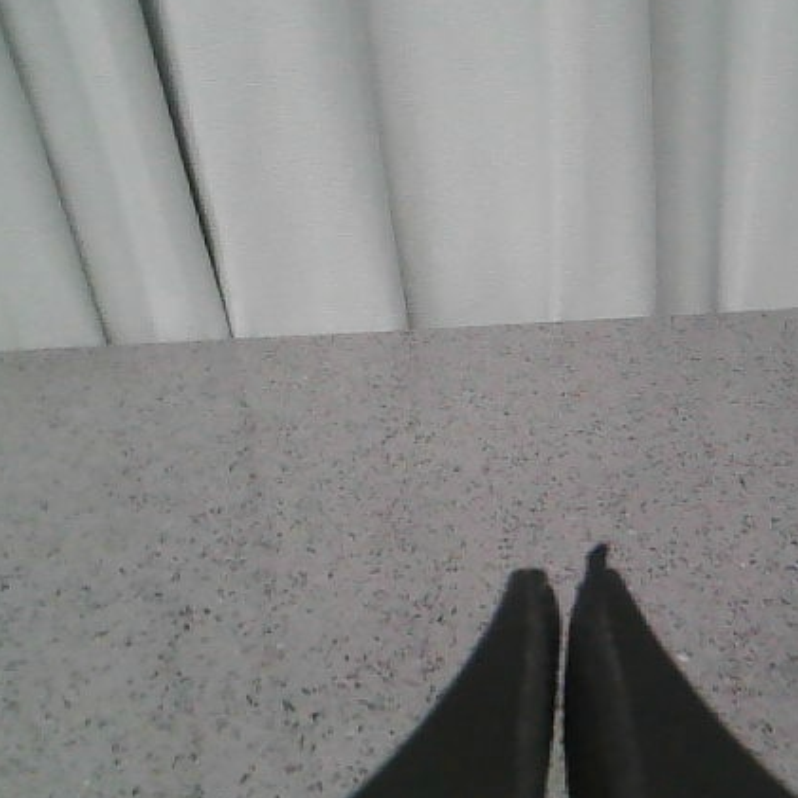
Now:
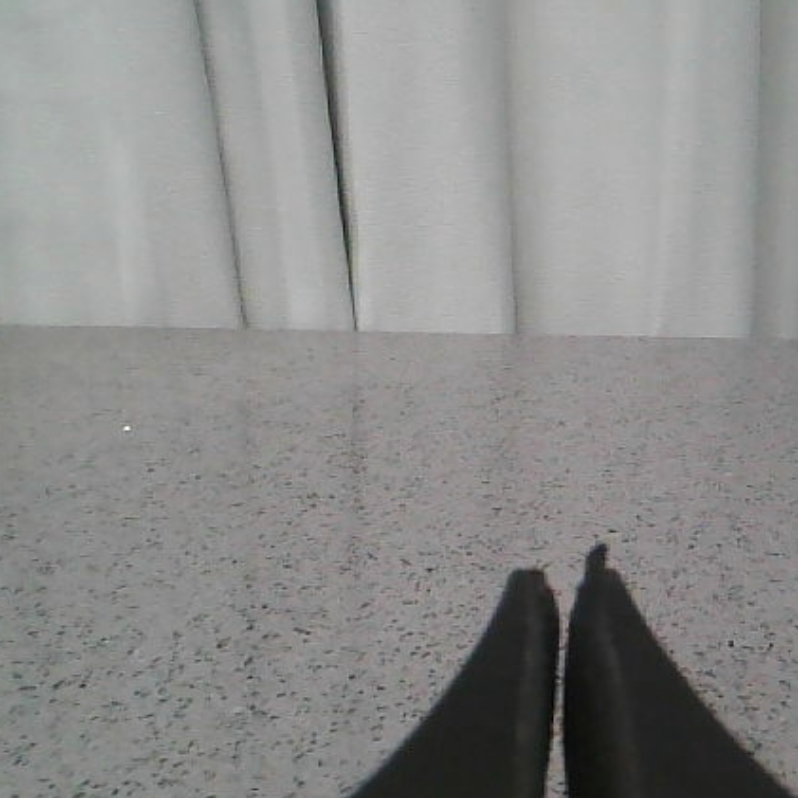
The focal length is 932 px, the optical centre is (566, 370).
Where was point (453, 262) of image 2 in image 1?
[331, 262]
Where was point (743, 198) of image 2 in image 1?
[639, 176]
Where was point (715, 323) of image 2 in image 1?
[617, 305]
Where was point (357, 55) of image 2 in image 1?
[191, 43]
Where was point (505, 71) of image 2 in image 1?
[366, 46]
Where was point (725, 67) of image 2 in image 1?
[610, 40]
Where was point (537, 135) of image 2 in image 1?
[411, 111]
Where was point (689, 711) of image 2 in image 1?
on the gripper
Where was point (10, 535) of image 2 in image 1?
out of view
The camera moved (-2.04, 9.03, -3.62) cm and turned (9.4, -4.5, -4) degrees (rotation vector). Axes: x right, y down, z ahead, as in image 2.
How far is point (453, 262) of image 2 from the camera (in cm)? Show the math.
Same point in image 1: (331, 262)
Lens distortion: small
With the camera's turn undone = (331, 262) rotated by (-9.4, 4.5, 4) degrees = (411, 403)
Disparity in y = 403 − 262 = 141 px
Pixels from centre = 403 − 370 = 33 px
Depth = (focal length × move down − pixels from centre × move ahead) ÷ disparity = (932 × 9.03 − 33 × (-3.62)) ÷ 141 = (8415.96 − (-119.46)) ÷ 141 = 8535.42 ÷ 141 = 60.5 cm
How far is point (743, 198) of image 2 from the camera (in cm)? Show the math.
Same point in image 1: (639, 176)
Lens distortion: small
With the camera's turn undone = (639, 176) rotated by (-9.4, 4.5, 4) degrees = (719, 338)
Disparity in y = 338 − 198 = 140 px
Pixels from centre = 338 − 370 = -32 px
Depth = (focal length × move down − pixels from centre × move ahead) ÷ disparity = (932 × 9.03 − (-32) × (-3.62)) ÷ 140 = (8415.96 − 115.84) ÷ 140 = 8300.12 ÷ 140 = 59.3 cm
